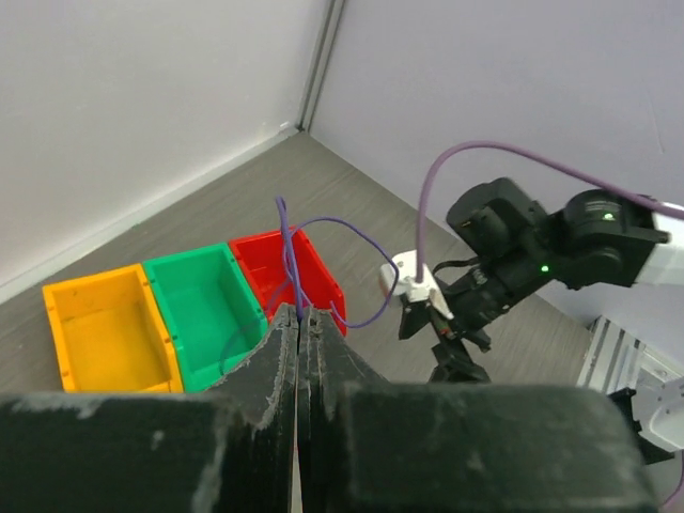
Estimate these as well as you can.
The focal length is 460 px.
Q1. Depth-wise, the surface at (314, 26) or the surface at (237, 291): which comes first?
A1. the surface at (237, 291)

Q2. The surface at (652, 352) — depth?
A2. 88.0 cm

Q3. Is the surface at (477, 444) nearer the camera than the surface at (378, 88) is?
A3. yes

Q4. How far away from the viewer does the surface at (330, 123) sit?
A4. 101.9 cm

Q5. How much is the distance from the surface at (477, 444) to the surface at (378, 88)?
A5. 94.7 cm

